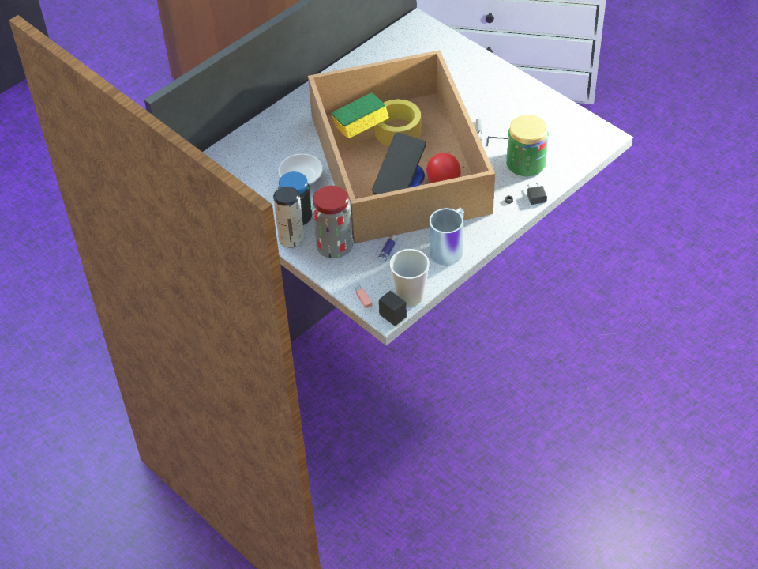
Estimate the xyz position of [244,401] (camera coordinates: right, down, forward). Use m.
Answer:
(-0.264, 0.228, 2.687)

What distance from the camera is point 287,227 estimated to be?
2773 mm

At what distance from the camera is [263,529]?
3089mm

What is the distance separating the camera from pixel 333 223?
8.906 ft

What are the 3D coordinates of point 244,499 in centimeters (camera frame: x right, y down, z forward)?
(-30.1, 47.9, 306.4)

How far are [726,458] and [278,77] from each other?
1485 mm

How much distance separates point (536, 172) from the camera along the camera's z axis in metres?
2.92

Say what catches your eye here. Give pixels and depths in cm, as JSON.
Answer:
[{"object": "block", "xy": [392, 308], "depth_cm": 264.9}, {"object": "cup", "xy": [410, 275], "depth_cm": 272.6}]

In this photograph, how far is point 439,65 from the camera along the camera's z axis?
9.915 ft

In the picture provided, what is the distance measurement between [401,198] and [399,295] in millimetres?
204

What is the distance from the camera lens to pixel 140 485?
348.2 centimetres

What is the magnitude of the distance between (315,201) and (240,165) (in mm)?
345

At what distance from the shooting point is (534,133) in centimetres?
286.1

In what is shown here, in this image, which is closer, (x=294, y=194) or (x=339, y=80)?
(x=294, y=194)

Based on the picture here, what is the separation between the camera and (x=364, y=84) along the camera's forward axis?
303.6 centimetres

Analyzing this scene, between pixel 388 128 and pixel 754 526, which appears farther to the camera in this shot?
pixel 754 526

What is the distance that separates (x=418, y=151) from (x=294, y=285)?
2.744ft

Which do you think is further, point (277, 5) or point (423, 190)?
point (277, 5)
